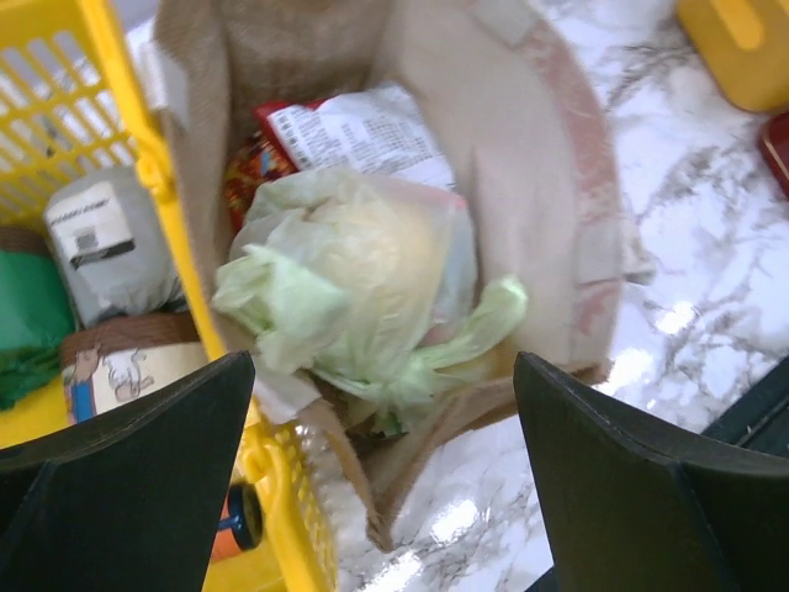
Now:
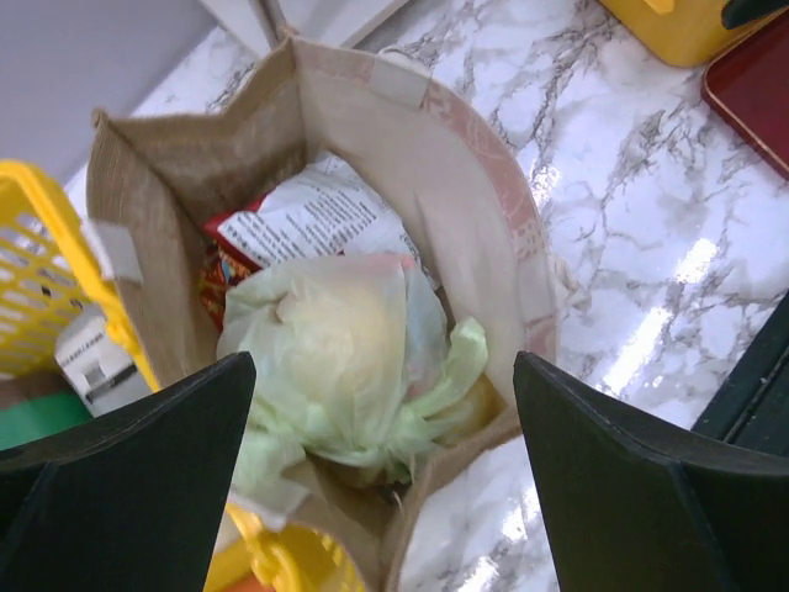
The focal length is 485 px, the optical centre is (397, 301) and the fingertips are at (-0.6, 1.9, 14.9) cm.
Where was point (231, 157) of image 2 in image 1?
[308, 41]
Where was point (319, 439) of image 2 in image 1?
[328, 356]
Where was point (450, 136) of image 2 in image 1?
[539, 86]
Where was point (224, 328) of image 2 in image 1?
[246, 223]
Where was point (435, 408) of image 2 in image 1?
[448, 362]
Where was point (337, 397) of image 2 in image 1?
[364, 312]
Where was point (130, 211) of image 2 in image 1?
[191, 57]
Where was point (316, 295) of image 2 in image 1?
[368, 201]
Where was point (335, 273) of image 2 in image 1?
[388, 189]
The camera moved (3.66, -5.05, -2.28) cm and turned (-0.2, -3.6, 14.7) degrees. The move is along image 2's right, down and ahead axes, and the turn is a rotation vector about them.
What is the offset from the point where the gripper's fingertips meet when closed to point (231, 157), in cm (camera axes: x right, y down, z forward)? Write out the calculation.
In image 1: (308, 41)
Lens distortion: small
Corrected for the turn = (308, 41) rotated by (0.2, 3.6, -14.7) degrees = (276, 69)
Disparity in y = 69 - 157 = -88 px
Pixels from centre = 69 - 301 = -232 px
Depth = (focal length * move down - pixels from centre * move ahead) / disparity = (485 * (-5.05) - (-232) * (-2.28)) / (-88) = (-2449.25 - 528.96) / (-88) = -2978.21 / (-88) = 33.8 cm
Right of the camera ~ -11.7 cm
Down from the camera ~ -10.2 cm
From the fingertips = (right, down, depth) - fingertips = (-11.7, -10.2, 33.8) - (-0.6, 1.9, 14.9) = (-11.1, -12.1, 18.9) cm
Is that point where the fingertips would close? no
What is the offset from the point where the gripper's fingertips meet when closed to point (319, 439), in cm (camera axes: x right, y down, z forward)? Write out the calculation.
In image 1: (328, 356)
Lens distortion: small
Corrected for the turn = (328, 356) rotated by (0.2, 3.6, -14.7) degrees = (374, 366)
Disparity in y = 366 - 439 = -73 px
Pixels from centre = 366 - 301 = 65 px
Depth = (focal length * move down - pixels from centre * move ahead) / disparity = (485 * (-5.05) - 65 * (-2.28)) / (-73) = (-2449.25 - (-148.2)) / (-73) = -2301.05 / (-73) = 31.5 cm
Right of the camera = (x - centre x) * depth / focal length = (319 - 397) * 31.5 / 485 = -5.1 cm
Down from the camera = (y - centre y) * depth / focal length = (439 - 301) * 31.5 / 485 = 9.0 cm
From the fingertips = (right, down, depth) - fingertips = (-5.1, 9.0, 31.5) - (-0.6, 1.9, 14.9) = (-4.5, 7.1, 16.6) cm
Is that point where the fingertips would close? no
